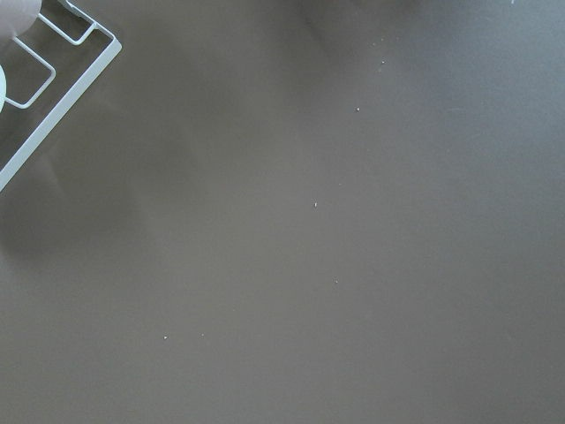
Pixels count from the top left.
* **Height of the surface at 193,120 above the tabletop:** 0 mm
